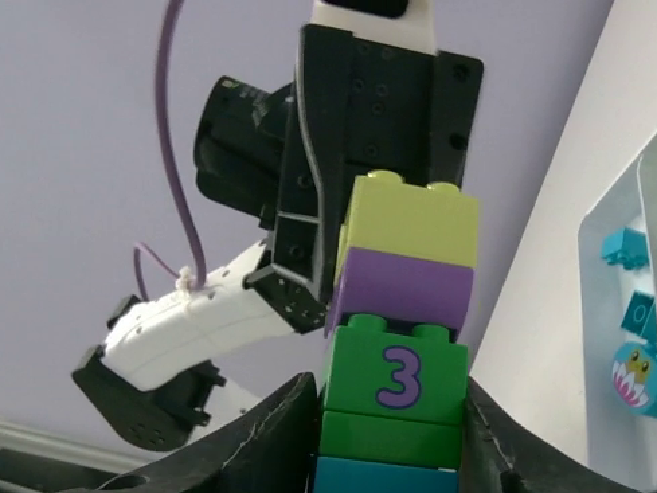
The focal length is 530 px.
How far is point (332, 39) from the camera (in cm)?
20.4
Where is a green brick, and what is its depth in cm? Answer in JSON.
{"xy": [387, 375], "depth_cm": 12.2}
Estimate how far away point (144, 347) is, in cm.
42.6
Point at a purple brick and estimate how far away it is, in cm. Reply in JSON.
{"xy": [411, 292], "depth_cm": 12.7}
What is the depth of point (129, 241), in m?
0.767
